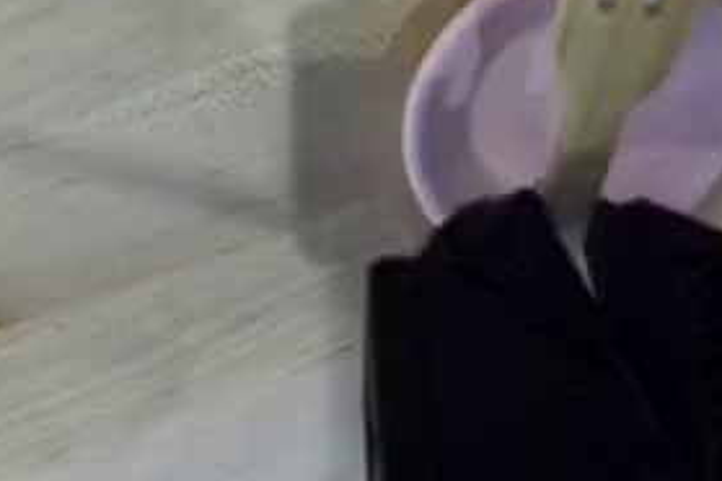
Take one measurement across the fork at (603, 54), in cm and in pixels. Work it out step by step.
True size ≈ 2.4 cm
Opposite edges: (555, 31), (660, 81)
Size in the image = √((660 - 555)² + (81 - 31)²) = 116 px
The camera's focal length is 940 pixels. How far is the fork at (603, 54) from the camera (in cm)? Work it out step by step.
Distance = focal length × true size / size in the image = 940 × 2.4 / 116 = 19.4 cm
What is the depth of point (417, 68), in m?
0.215
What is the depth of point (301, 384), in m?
0.256
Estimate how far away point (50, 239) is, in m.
0.225
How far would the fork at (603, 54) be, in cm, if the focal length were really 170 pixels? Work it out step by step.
Distance = focal length × true size / size in the image = 170 × 2.4 / 116 = 3.5 cm
